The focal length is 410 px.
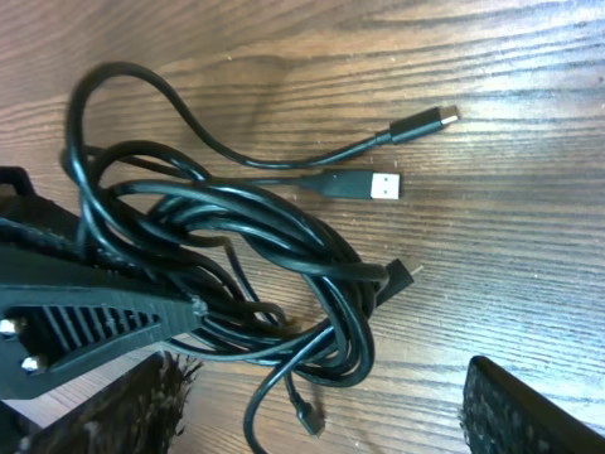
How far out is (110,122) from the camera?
0.32 m

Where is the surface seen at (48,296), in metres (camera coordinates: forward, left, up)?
(0.143, 0.085, -0.024)

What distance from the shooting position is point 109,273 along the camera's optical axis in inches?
5.97

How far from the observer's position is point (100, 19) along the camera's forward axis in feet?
0.97

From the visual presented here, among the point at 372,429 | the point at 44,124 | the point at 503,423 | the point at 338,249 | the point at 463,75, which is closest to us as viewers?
the point at 503,423

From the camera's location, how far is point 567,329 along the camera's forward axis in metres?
0.17

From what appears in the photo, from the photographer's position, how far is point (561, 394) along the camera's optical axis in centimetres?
17.7

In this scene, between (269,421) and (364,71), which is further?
(269,421)

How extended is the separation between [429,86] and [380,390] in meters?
0.17

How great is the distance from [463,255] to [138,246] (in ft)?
0.46

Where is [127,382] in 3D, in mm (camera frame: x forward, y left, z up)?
(76, 31, -28)

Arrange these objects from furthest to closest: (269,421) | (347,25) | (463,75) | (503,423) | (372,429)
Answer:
(269,421) → (372,429) → (347,25) → (463,75) → (503,423)

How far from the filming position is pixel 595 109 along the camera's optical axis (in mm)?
144

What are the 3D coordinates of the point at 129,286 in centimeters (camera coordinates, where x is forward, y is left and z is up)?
(15.0, 6.2, -2.1)

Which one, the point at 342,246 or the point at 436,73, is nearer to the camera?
the point at 342,246

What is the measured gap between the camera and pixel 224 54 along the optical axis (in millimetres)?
237

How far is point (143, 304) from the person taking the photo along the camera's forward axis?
0.502 feet

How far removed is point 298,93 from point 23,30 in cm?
28.7

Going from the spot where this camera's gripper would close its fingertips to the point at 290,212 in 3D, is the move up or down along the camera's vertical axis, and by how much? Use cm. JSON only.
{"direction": "up", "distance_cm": 3.9}

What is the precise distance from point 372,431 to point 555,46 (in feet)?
0.74

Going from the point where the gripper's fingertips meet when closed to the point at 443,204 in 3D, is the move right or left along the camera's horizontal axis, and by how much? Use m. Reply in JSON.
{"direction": "right", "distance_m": 0.060}

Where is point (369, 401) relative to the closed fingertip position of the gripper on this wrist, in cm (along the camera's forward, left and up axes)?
(14.9, -3.5, -7.1)

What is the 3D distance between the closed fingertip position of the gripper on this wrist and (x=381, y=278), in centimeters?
4.5

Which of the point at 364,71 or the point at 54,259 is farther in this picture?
the point at 364,71

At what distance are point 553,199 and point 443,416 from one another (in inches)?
5.12

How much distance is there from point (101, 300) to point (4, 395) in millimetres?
59

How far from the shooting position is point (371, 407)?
0.24 meters
